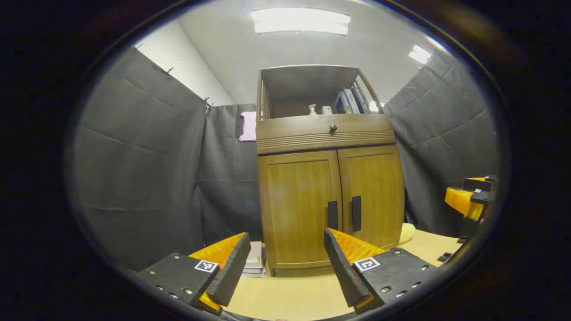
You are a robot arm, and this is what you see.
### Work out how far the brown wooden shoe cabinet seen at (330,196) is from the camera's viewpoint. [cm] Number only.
50.0

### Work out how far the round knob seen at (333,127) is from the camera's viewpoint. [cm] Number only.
52.4

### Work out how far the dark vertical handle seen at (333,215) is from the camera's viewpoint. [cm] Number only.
46.1

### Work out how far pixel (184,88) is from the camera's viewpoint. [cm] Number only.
89.0

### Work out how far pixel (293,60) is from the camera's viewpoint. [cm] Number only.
178.9

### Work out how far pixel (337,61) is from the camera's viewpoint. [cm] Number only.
171.4

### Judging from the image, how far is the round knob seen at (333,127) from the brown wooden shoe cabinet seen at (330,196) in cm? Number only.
30.1

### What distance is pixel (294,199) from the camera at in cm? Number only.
51.0

